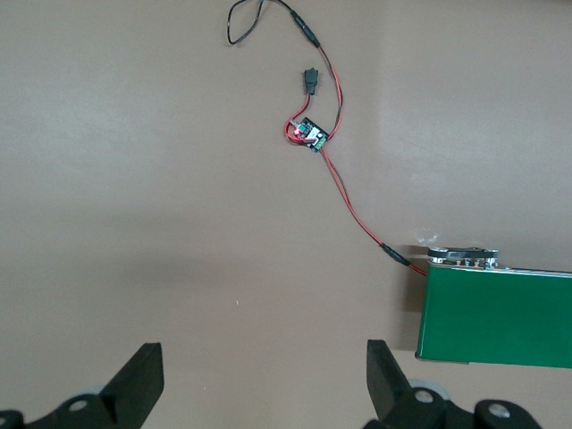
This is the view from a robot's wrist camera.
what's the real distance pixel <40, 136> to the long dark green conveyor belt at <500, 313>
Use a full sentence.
Pixel <40, 136> and the long dark green conveyor belt at <500, 313> sit about 78.4 centimetres from each other.
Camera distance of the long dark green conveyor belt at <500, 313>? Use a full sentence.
The long dark green conveyor belt at <500, 313> sits 53.1 centimetres from the camera.
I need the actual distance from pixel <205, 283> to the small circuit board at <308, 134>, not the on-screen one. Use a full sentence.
A straight line from pixel <205, 283> to the small circuit board at <308, 134> would be 30.4 centimetres long.
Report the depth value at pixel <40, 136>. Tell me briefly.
The photo places pixel <40, 136> at a depth of 55.8 centimetres.
